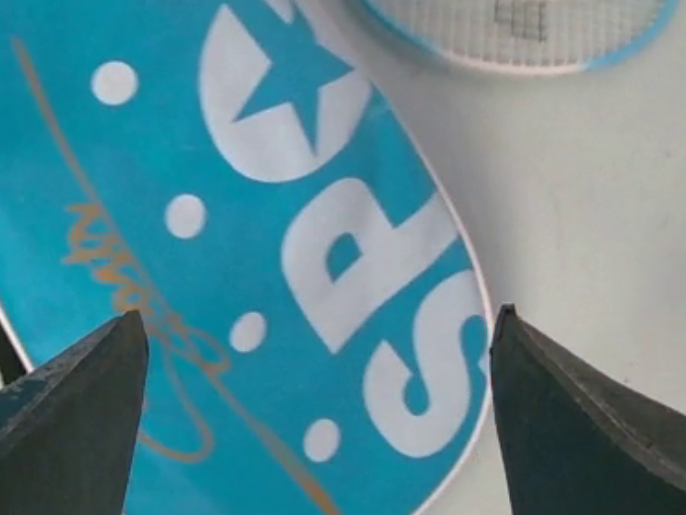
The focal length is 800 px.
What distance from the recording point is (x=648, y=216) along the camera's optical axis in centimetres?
51.3

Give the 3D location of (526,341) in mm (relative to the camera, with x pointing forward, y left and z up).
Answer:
(131, -30, -14)

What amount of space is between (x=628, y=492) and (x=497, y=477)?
40.3 cm

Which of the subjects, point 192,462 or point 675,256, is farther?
point 675,256

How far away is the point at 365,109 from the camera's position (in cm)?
36.5

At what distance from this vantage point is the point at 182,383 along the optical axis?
337 millimetres

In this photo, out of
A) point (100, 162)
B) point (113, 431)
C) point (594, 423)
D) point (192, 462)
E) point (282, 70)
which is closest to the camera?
point (594, 423)

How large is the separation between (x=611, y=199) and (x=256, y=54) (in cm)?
28.5

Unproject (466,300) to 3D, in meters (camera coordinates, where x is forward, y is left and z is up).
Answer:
(0.424, -0.065, -0.023)

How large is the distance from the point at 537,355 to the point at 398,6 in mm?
414

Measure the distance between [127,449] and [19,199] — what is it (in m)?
0.17

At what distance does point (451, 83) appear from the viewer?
500mm

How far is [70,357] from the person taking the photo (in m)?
0.12

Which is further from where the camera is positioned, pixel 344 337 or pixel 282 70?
pixel 344 337

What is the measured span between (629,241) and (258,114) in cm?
28.8

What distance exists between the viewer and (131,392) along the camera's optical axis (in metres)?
0.14

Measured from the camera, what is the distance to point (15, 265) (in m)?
0.28

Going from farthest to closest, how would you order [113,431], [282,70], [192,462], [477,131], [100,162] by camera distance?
1. [477,131]
2. [192,462]
3. [282,70]
4. [100,162]
5. [113,431]

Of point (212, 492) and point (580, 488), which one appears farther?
point (212, 492)

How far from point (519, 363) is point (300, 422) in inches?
10.13

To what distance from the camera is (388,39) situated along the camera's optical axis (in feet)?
1.63

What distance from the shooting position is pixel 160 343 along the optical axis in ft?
1.07

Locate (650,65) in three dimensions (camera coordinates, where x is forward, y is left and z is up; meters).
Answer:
(0.529, -0.204, 0.128)
